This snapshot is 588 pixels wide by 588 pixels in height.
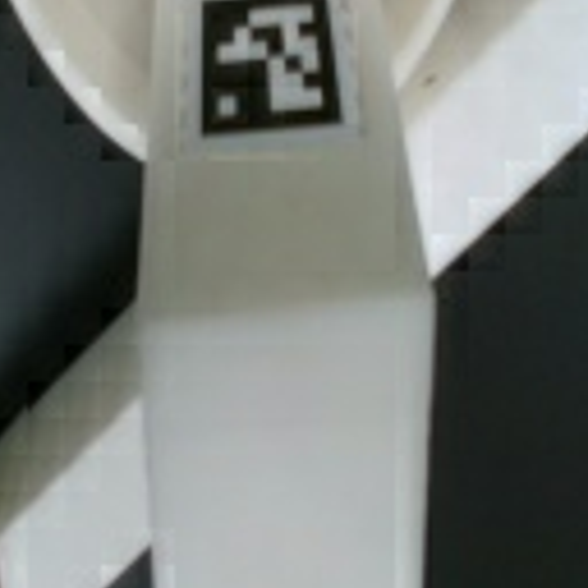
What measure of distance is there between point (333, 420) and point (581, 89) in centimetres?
8.3

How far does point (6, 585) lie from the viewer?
170 mm

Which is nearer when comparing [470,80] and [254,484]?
[254,484]

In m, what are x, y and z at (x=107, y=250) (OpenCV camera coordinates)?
(-0.047, -0.006, 0.181)

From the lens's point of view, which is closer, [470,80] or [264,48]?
[264,48]

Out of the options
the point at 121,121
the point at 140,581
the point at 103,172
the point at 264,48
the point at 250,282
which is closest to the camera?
the point at 250,282

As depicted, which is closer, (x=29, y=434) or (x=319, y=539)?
(x=319, y=539)

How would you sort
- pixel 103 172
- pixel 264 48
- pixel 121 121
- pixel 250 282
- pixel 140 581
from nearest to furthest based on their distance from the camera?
pixel 250 282 < pixel 264 48 < pixel 121 121 < pixel 103 172 < pixel 140 581

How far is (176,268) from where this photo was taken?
0.087m

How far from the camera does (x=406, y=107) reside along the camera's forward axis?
150mm

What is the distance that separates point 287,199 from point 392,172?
0.046 ft

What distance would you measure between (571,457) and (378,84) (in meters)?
0.133

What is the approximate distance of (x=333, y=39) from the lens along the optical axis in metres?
0.107

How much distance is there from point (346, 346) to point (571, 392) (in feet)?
0.452

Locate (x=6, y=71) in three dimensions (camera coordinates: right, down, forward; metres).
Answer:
(-0.068, -0.030, 0.167)

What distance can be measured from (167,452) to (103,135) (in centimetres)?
9.4

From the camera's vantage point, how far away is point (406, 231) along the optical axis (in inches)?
3.50

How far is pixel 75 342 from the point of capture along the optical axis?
0.615ft

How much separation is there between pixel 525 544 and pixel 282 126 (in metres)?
0.148

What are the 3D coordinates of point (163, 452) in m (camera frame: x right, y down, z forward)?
(-0.016, 0.011, 0.089)

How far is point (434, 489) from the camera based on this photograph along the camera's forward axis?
21.0cm

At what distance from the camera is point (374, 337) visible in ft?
0.280

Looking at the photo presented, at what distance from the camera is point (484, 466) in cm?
20.9
